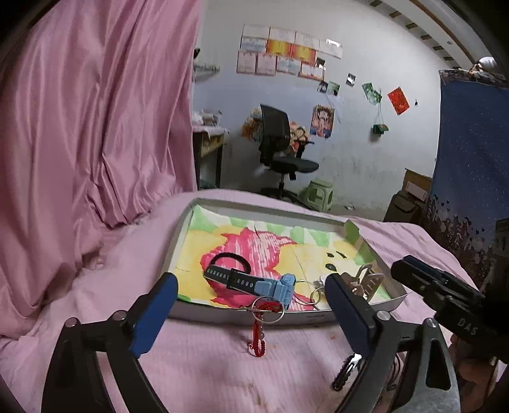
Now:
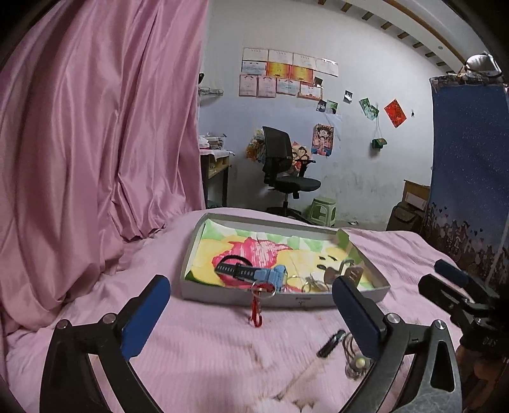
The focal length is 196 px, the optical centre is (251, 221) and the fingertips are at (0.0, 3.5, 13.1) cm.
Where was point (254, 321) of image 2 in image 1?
[255, 349]
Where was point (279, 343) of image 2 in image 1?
[287, 378]
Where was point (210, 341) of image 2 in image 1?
[200, 379]
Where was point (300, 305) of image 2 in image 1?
[310, 321]
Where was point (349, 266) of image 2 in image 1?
[367, 272]
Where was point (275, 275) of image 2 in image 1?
[282, 289]
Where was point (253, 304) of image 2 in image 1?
[253, 328]
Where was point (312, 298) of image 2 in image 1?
[326, 315]
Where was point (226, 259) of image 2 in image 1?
[217, 258]
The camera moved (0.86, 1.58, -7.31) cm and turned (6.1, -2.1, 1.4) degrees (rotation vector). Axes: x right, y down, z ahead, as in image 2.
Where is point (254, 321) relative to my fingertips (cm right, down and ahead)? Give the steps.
Match in image 1: (255, 349)
Lens distortion: too large to triangulate
Estimated depth: about 21.6 cm
Right of the camera: about 0.4 cm
Down from the camera: about 12.1 cm
Offset = (right, down, depth) - fingertips = (0.4, 12.1, 21.6) - (0.0, 3.5, 13.1) = (0.4, 8.6, 8.5) cm
Would the fingertips close on that exact spot? no
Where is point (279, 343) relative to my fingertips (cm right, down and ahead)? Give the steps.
Match in image 1: (287, 378)
Lens distortion: too large to triangulate
Estimated depth: about 18.9 cm
Right of the camera: about 3.1 cm
Down from the camera: about 13.8 cm
Offset = (right, down, depth) - fingertips = (3.1, 13.8, 18.9) - (0.0, 3.5, 13.1) = (3.1, 10.3, 5.8) cm
Would the fingertips close on that exact spot? no
